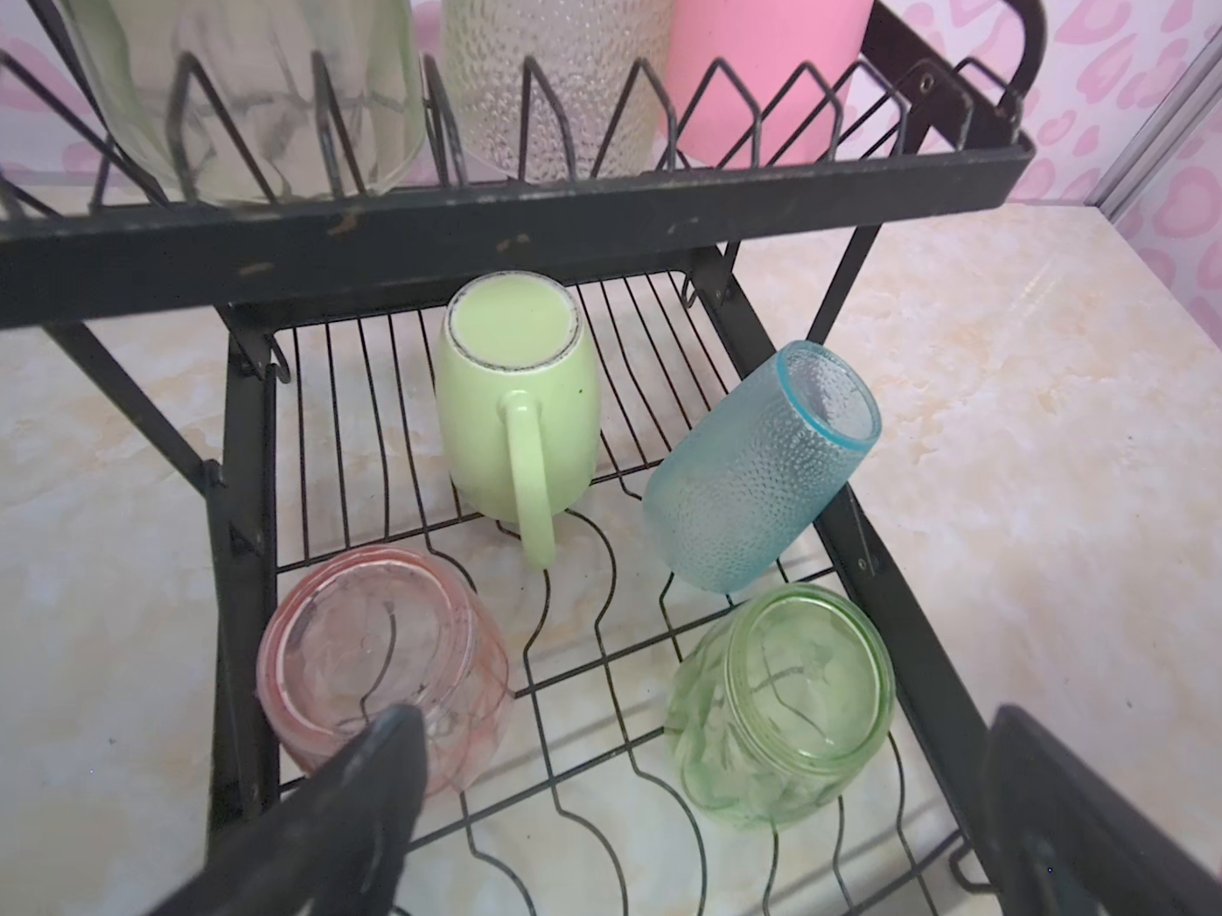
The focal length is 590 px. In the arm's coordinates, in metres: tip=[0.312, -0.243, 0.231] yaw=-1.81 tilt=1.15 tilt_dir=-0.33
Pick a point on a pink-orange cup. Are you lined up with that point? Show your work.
Pink-orange cup: at (380, 660)
Where the gripper would land, going straight down: (591, 849)
Gap right in the picture ~ -0.081 m
Gap up in the picture ~ 0.041 m
Picture right, in the arm's axes = (cos(yaw), sin(yaw)) = (cos(-1.81), sin(-1.81)) = (-0.237, -0.972)
Picture up, in the arm's axes = (-sin(yaw), cos(yaw)) = (0.972, -0.237)
Move = gap right * picture right + gap up * picture up = -0.081 * (-0.237, -0.972) + 0.041 * (0.972, -0.237) = (0.059, 0.069) m
New position = tip + move = (0.312, -0.243) + (0.059, 0.069) = (0.371, -0.174) m
Distance to move = sqrt(0.059**2 + 0.069**2) = 0.091 m
Lined up (within 0.02 m)? 0.091 >= 0.02, so no
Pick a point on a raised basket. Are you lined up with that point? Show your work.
Raised basket: at (517, 197)
Where the gripper would land, going straight down: (591, 849)
Gap right in the picture ~ -0.041 m
Gap up in the picture ~ 0.086 m
Picture right, in the arm's axes = (cos(yaw), sin(yaw)) = (cos(-1.81), sin(-1.81)) = (-0.237, -0.972)
Picture up, in the arm's axes = (-sin(yaw), cos(yaw)) = (0.972, -0.237)
Move = gap right * picture right + gap up * picture up = -0.041 * (-0.237, -0.972) + 0.086 * (0.972, -0.237) = (0.093, 0.019) m
New position = tip + move = (0.312, -0.243) + (0.093, 0.019) = (0.405, -0.224) m
Distance to move = sqrt(0.093**2 + 0.019**2) = 0.095 m
Lined up (within 0.02 m)? 0.095 >= 0.02, so no
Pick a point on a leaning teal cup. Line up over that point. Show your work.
Leaning teal cup: at (753, 471)
Where the gripper would land, going straight down: (591, 849)
Gap right in the picture ~ 0.051 m
Gap up in the picture ~ 0.124 m
Picture right, in the arm's axes = (cos(yaw), sin(yaw)) = (cos(-1.81), sin(-1.81)) = (-0.237, -0.972)
Picture up, in the arm's axes = (-sin(yaw), cos(yaw)) = (0.972, -0.237)
Move = gap right * picture right + gap up * picture up = 0.051 * (-0.237, -0.972) + 0.124 * (0.972, -0.237) = (0.108, -0.079) m
New position = tip + move = (0.312, -0.243) + (0.108, -0.079) = (0.420, -0.322) m
Distance to move = sqrt(0.108**2 + (-0.079)**2) = 0.134 m
Lined up already (within 0.02 m)? 0.134 >= 0.02, so no
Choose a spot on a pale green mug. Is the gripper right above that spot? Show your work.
Pale green mug: at (517, 416)
Where the gripper would land, going straight down: (591, 849)
Gap right in the picture ~ -0.053 m
Gap up in the picture ~ 0.131 m
Picture right, in the arm's axes = (cos(yaw), sin(yaw)) = (cos(-1.81), sin(-1.81)) = (-0.237, -0.972)
Picture up, in the arm's axes = (-sin(yaw), cos(yaw)) = (0.972, -0.237)
Move = gap right * picture right + gap up * picture up = -0.053 * (-0.237, -0.972) + 0.131 * (0.972, -0.237) = (0.140, 0.020) m
New position = tip + move = (0.312, -0.243) + (0.140, 0.020) = (0.452, -0.223) m
Distance to move = sqrt(0.140**2 + 0.020**2) = 0.141 m
Lined up (within 0.02 m)? 0.141 >= 0.02, so no
